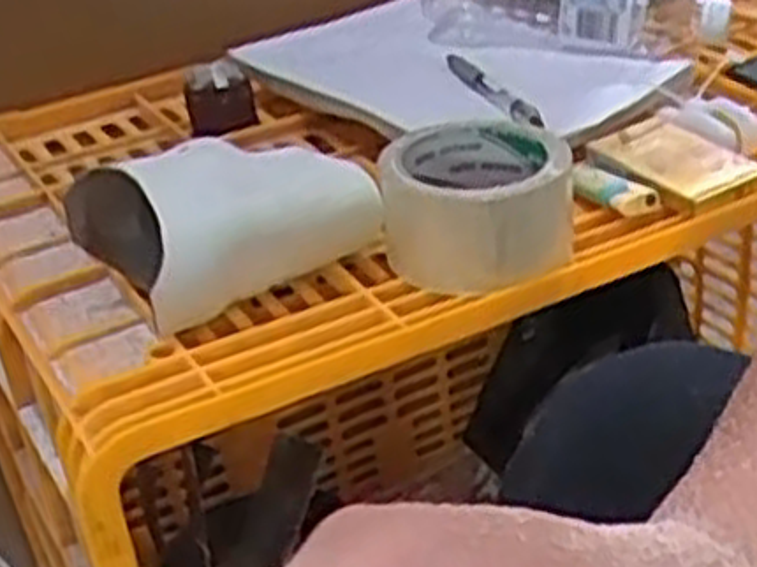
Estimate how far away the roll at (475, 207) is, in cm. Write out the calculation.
Edge pixels: (383, 207), (573, 207)
Actual size ≈ 9.9 cm
Size in the image = 573 - 383 = 190 px
Focal length ≈ 1220 px
Distance = focal length · actual size / size in the image = 1220 · 9.9 / 190 = 63.6 cm
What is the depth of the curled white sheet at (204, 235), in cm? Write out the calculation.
Edge pixels: (116, 270), (353, 161)
Actual size ≈ 13.3 cm
Size in the image = √((353 - 116)² + (270 - 161)²) = 261 px
Distance = focal length · actual size / size in the image = 1220 · 13.3 / 261 = 62.2 cm
